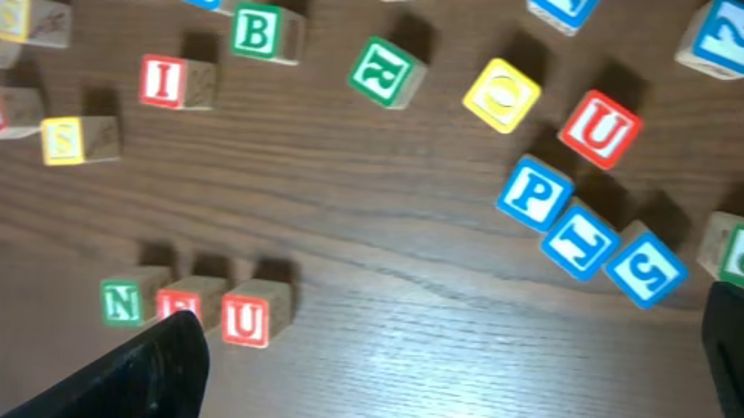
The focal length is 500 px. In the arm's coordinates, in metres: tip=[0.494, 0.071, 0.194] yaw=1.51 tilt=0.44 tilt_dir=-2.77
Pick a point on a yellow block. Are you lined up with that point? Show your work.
Yellow block: at (501, 97)
Spot straight below the gripper: (503, 214)
Error right in the image ≈ -0.002 m
Error up in the image ≈ 0.061 m
Image right, in the arm's axes = (cos(yaw), sin(yaw)) = (cos(1.51), sin(1.51)) = (0.061, 0.998)
Image up, in the arm's axes = (-sin(yaw), cos(yaw)) = (-0.998, 0.061)
Move = error right × image right + error up × image up = -0.002 × (0.061, 0.998) + 0.061 × (-0.998, 0.061) = (-0.061, 0.002) m
Target = tip + move = (0.494, 0.071) + (-0.061, 0.002) = (0.433, 0.073) m
Distance to move = √((-0.061)² + 0.002²) = 0.061 m
Lined up (within 0.02 m)? 0.061 ≥ 0.02, so no
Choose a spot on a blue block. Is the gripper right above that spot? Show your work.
Blue block: at (580, 244)
Spot straight below the gripper: (503, 214)
Error right in the image ≈ 0.040 m
Error up in the image ≈ -0.014 m
Image right, in the arm's axes = (cos(yaw), sin(yaw)) = (cos(1.51), sin(1.51)) = (0.061, 0.998)
Image up, in the arm's axes = (-sin(yaw), cos(yaw)) = (-0.998, 0.061)
Move = error right × image right + error up × image up = 0.040 × (0.061, 0.998) + (-0.014) × (-0.998, 0.061) = (0.016, 0.039) m
Target = tip + move = (0.494, 0.071) + (0.016, 0.039) = (0.510, 0.110) m
Distance to move = √(0.016² + 0.039²) = 0.042 m
Lined up (within 0.02 m)? 0.042 ≥ 0.02, so no
